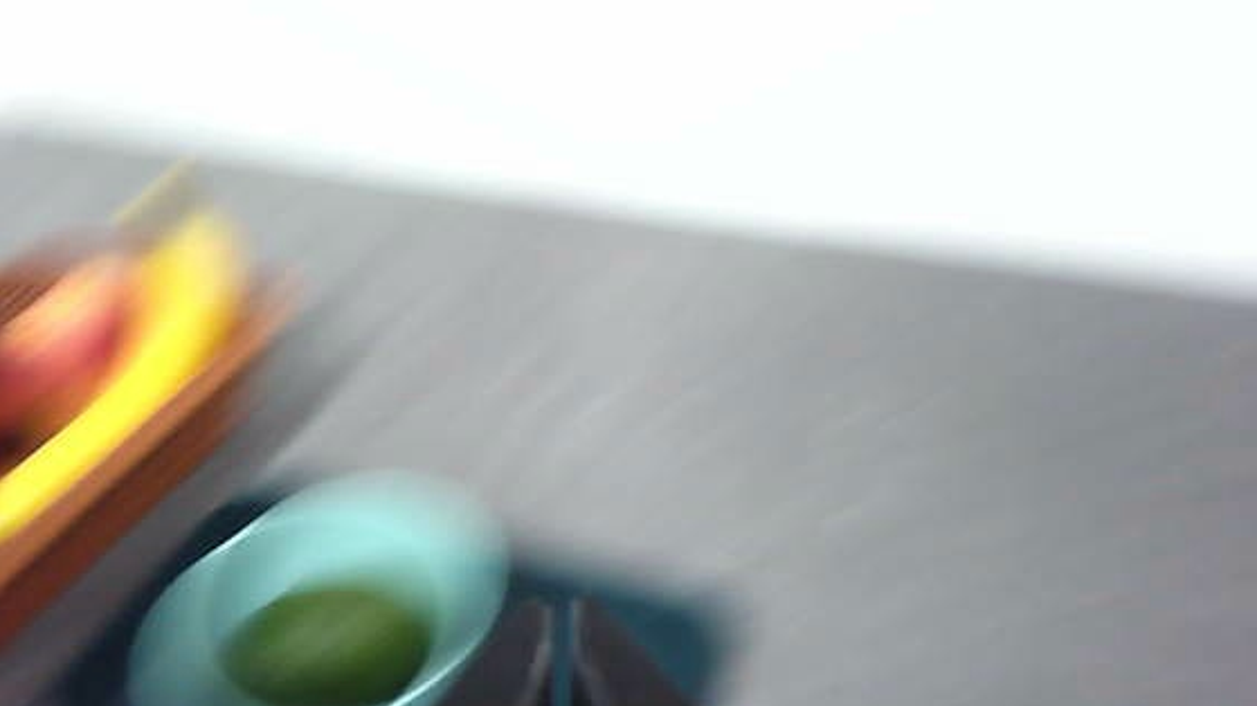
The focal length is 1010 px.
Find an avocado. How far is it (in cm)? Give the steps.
Pixel: (329, 646)
Edges: (228, 650), (428, 650)
Apparent size = 428 - 228 = 200 px
Physical size ~ 8.2 cm
Depth = focal length * physical size / apparent size = 1010 * 8.2 / 200 = 41.4 cm
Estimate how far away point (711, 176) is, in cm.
72.4
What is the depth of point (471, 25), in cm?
72.8
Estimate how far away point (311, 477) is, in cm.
54.3
